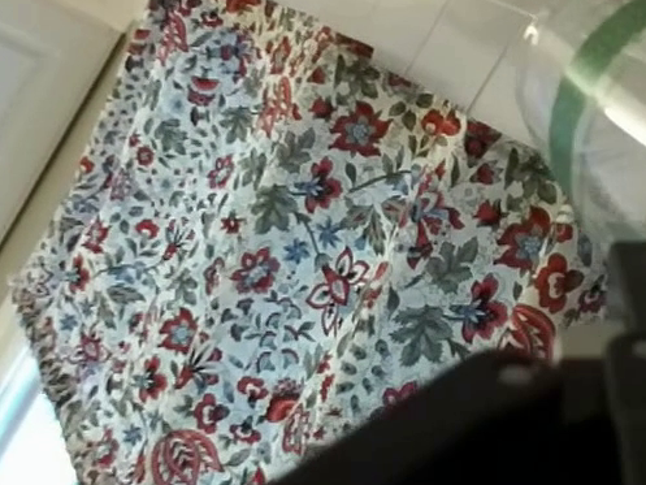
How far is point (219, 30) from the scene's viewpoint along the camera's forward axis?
108.1cm

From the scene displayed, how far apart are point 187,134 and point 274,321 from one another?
36.6 cm

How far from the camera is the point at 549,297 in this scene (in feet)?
1.54

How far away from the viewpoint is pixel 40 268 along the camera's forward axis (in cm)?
125.4

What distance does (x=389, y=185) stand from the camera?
0.73m

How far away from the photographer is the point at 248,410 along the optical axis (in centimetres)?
74.2

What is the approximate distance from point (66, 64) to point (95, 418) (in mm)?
801

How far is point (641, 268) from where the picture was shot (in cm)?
14.5

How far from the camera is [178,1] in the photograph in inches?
47.71

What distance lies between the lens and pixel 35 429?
1.33m

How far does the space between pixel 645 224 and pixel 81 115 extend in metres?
1.56

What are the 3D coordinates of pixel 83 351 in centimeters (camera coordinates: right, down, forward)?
(-24.0, 11.1, 105.9)

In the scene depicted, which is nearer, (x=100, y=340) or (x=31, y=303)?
(x=100, y=340)

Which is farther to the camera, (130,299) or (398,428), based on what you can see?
(130,299)

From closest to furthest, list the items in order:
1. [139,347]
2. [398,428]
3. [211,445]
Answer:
1. [398,428]
2. [211,445]
3. [139,347]

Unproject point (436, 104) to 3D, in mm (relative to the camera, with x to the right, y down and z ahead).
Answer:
(86, -105, 717)

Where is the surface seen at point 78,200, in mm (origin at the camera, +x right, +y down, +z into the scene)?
(-287, -53, 1224)

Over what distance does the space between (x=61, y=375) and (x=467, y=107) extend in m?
0.53

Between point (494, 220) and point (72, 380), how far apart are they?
621mm

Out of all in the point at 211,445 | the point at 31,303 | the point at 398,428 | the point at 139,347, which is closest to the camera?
the point at 398,428

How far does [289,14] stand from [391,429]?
911mm

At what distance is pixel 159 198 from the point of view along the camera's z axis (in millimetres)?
1056
